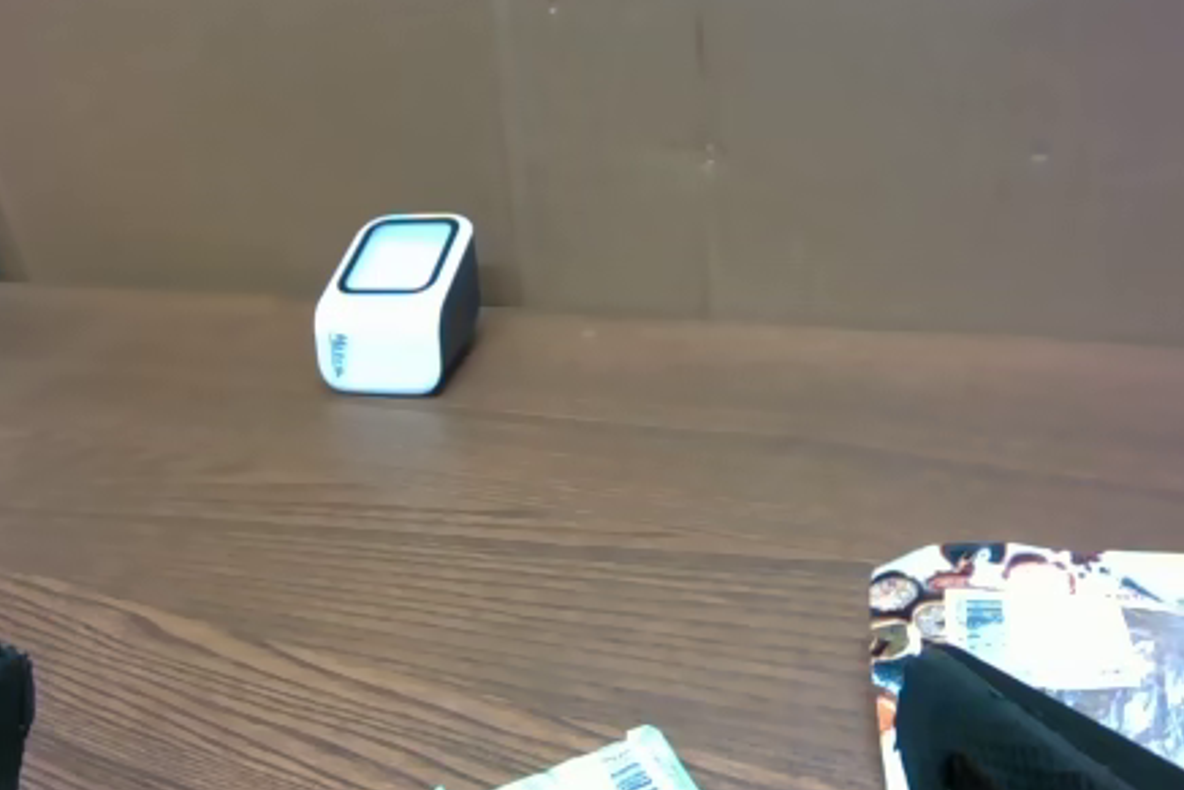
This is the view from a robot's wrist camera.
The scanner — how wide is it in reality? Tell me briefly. A gripper closing on the scanner needs an opening of about 11.3cm.
